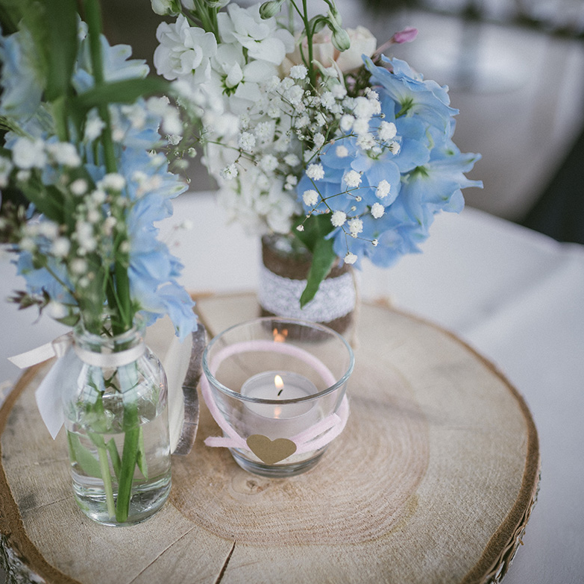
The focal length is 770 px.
[request] I'm trying to tell which is farther from the camera, the white rose at pixel <333, 53> or the clear glass bottle vase at pixel <118, 426>. Reply in plain English.
[reply] The white rose, it's more distant.
[request] Do you know how wide the glass candle holder at pixel <277, 393> is? Reply in plain English.
[reply] About 3.0 inches across.
[request] The clear glass bottle vase at pixel <118, 426>, length end to end? Reply in plain English.
[reply] Approximately 3.6 inches.
[request] What's the camera depth reading for the glass candle holder at pixel <277, 393>? Reply in plain English.
[reply] 16.3 inches from the camera.
[request] Can you estimate how far the glass candle holder at pixel <277, 393> is from the clear glass bottle vase at pixel <118, 426>? Reply in plain English.
[reply] Around 4.0 inches, point to point.
[request] Compute the real length of the white rose at pixel <333, 53>. Reply in plain English.
[reply] 1.9 inches, roughly.
[request] So how far is the tealight candle at pixel <283, 409> from the white rose at pixel <333, 53>? Reply in plain English.
[reply] It comes to 7.2 inches.
